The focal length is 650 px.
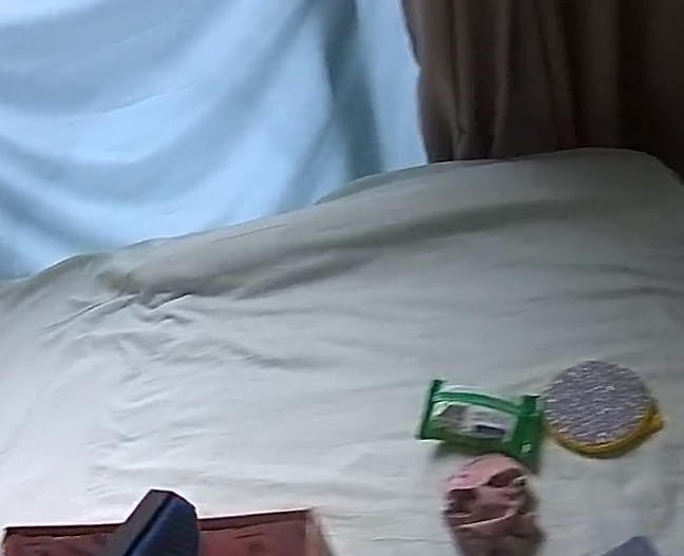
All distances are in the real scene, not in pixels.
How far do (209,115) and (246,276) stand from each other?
1.359ft

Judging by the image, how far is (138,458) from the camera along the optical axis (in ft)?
2.26

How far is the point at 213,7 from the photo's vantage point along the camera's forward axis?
1035 mm

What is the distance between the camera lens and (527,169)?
88.0 cm

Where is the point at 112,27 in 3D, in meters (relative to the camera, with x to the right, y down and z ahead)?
(-0.422, -0.440, 1.042)

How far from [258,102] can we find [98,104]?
0.30 meters

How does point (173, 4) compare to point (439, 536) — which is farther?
point (173, 4)

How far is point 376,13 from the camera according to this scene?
1.05 m

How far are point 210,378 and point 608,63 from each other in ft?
2.44

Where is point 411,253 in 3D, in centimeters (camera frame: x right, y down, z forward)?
(9.0, -3.2, 84.2)

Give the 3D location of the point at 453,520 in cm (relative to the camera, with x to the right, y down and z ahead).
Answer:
(8.7, 19.8, 49.8)

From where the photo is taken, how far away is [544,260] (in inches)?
30.57

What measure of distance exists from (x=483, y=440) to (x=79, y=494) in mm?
452

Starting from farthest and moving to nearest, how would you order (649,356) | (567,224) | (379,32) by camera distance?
1. (379,32)
2. (567,224)
3. (649,356)

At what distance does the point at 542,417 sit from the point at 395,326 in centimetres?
22.1

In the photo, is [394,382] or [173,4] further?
[173,4]

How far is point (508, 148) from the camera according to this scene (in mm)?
954

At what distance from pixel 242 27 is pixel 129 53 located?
0.21 m

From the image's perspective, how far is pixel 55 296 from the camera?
38.72 inches

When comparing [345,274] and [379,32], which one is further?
[379,32]

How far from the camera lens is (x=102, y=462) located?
27.42 inches

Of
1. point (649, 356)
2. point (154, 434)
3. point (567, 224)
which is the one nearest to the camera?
point (649, 356)

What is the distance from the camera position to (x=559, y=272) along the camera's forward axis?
757 mm
